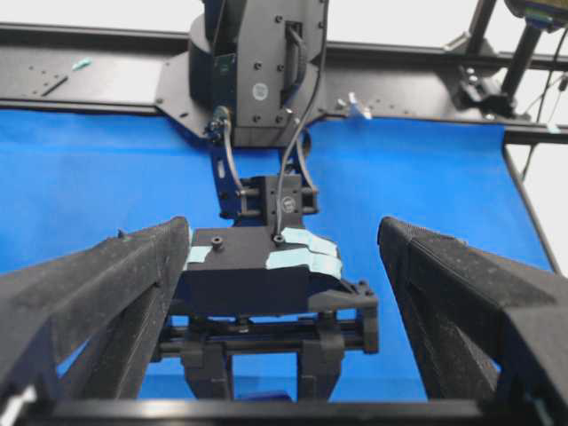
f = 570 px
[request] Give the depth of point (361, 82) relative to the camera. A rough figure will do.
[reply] About 74 cm.
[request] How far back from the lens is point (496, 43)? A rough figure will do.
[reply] About 81 cm.
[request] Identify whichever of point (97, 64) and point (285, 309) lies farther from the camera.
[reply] Point (97, 64).
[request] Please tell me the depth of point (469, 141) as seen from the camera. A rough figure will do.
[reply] About 65 cm.
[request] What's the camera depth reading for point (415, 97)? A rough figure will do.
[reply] About 73 cm.
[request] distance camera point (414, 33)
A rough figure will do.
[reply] About 83 cm.
